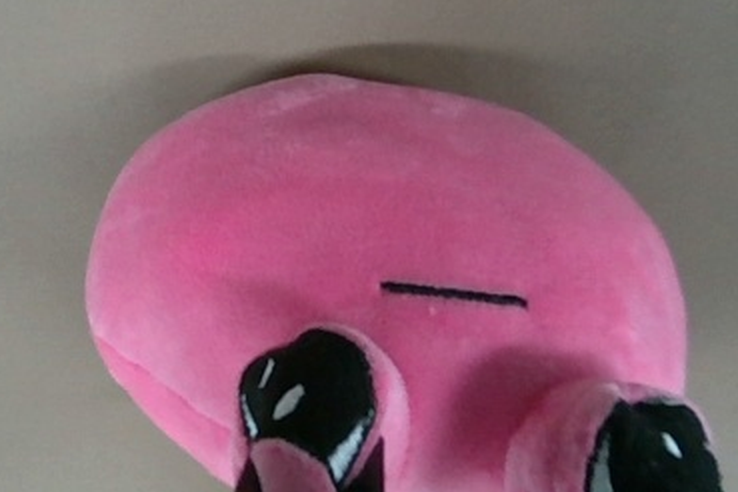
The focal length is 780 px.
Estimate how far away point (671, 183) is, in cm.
30.9
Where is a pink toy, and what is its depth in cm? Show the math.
Location: (343, 265)
Edge pixels: (185, 447), (682, 307)
Span in pixels = √((682 - 185)² + (447 - 307)²) = 516 px
Real span ≈ 13.4 cm
Distance = focal length × real span / span in pixels = 780 × 13.4 / 516 = 20.3 cm
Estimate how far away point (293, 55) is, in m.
0.275
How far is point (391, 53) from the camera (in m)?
0.276
